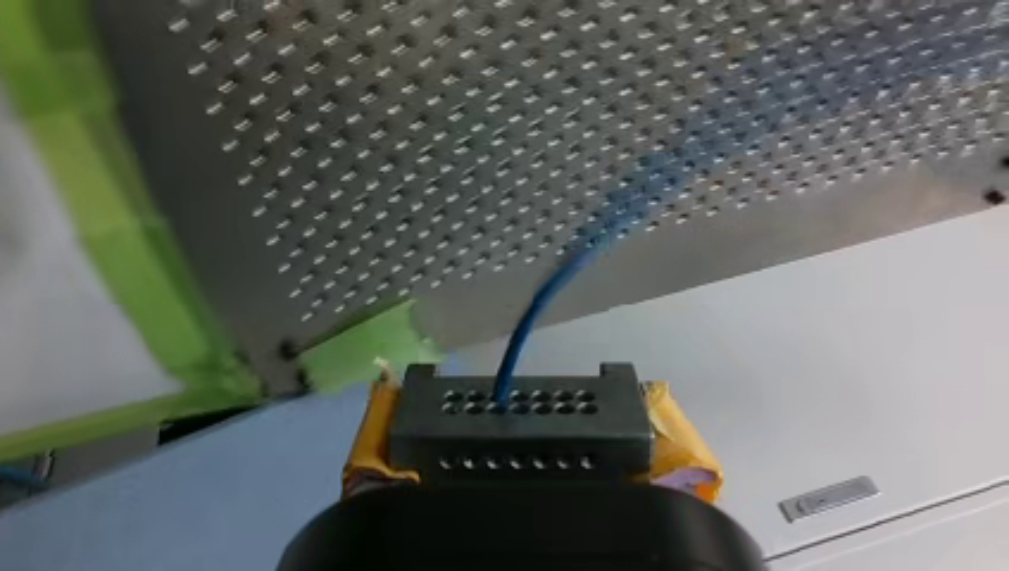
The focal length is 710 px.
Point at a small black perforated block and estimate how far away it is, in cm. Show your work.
Pixel: (569, 431)
Opposite edges: (393, 422), (648, 422)
Span in the image = 648 − 393 = 255 px
Physical span ≈ 4.0 cm
Distance from the camera = focal length × physical span ÷ span in the image = 710 × 4.0 ÷ 255 = 11.1 cm
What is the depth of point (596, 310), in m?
0.495
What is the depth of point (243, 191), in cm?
36.8
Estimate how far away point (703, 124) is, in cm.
40.9
